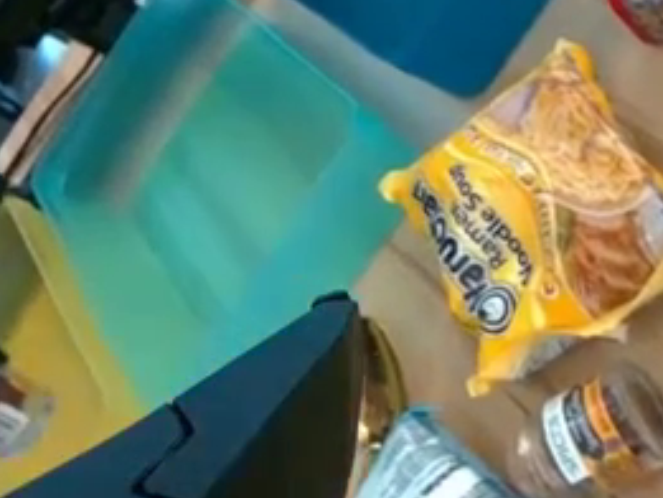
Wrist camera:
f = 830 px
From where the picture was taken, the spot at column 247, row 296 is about 412mm away.
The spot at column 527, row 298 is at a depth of 326mm.
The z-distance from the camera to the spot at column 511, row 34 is 414mm.
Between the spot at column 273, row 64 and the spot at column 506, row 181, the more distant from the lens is the spot at column 273, row 64.
